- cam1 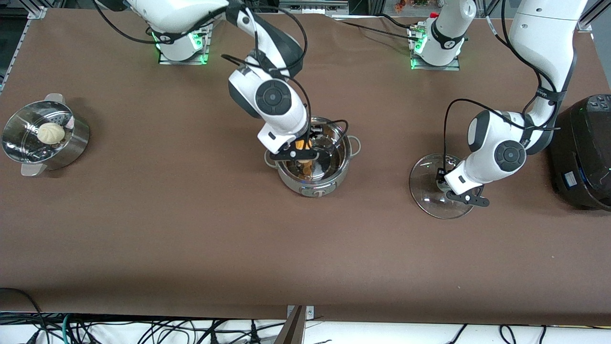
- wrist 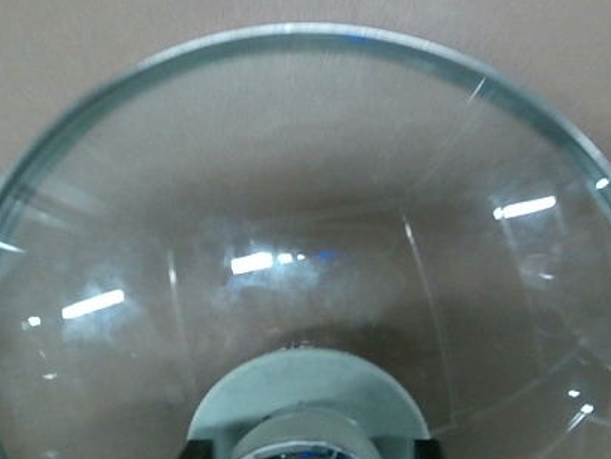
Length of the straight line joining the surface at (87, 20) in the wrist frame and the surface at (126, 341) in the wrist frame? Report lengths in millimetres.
103 millimeters
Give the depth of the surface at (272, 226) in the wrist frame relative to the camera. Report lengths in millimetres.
188 millimeters
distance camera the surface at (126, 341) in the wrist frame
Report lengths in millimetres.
199 millimeters
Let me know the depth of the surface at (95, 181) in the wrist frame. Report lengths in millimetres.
190 millimeters
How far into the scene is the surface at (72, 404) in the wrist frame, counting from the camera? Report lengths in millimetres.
204 millimeters
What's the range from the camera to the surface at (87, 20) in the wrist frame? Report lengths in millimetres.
182 millimeters
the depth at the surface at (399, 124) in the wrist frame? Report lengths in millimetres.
180 millimeters
